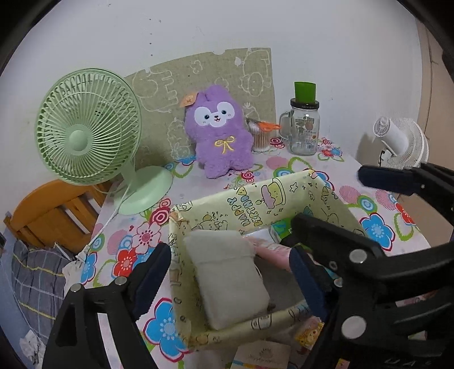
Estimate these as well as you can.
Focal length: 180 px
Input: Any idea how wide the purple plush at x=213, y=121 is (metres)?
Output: 0.119 metres
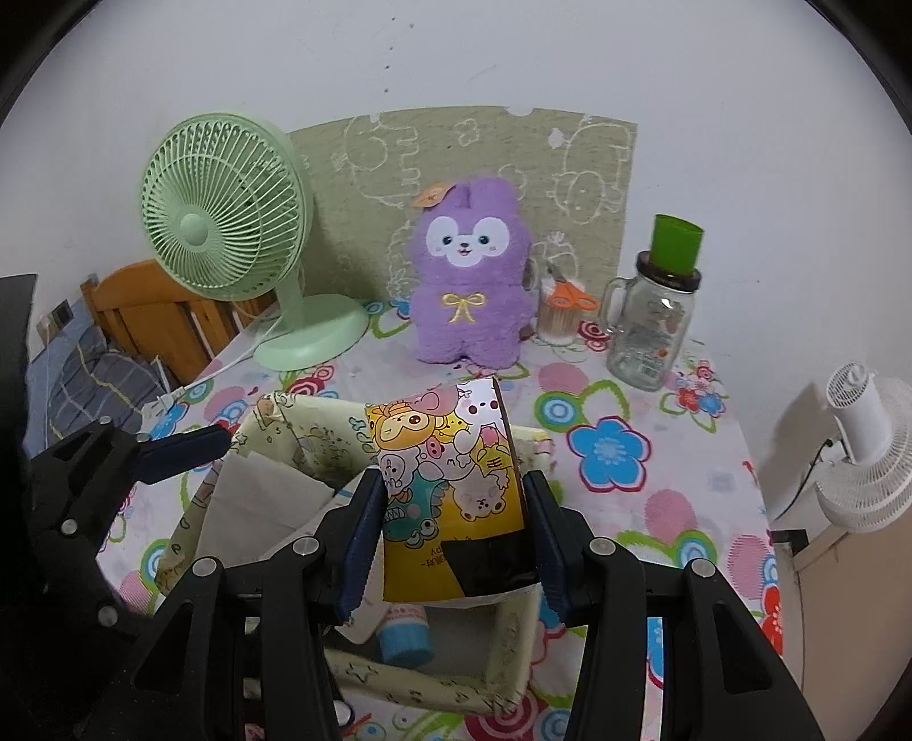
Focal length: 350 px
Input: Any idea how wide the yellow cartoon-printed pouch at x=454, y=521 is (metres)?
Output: 0.042 metres
